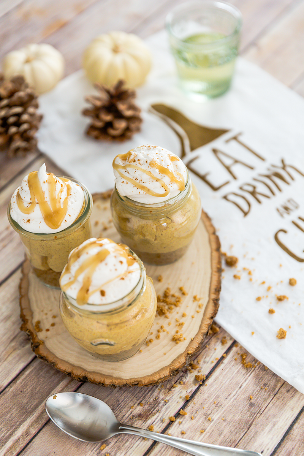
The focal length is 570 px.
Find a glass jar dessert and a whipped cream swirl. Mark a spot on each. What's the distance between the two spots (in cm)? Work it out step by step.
Glass jar dessert: at (107, 299), depth: about 39.9 cm
Whipped cream swirl: at (100, 272), depth: about 40.1 cm
Difference in the image plane: about 1.9 cm
Depth difference = 40.1 - 39.9 = 0.2 cm
Straight-line distance = sqrt(difference in the image plane^2 + depth difference^2) = sqrt(1.9^2 + 0.2^2) = 1.9 cm
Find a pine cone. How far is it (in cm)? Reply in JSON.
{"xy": [113, 113], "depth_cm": 62.1}
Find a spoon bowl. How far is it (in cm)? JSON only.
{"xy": [82, 416], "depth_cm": 44.1}
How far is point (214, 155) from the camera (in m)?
0.606
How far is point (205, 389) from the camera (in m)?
0.462
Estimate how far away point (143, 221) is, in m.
0.458
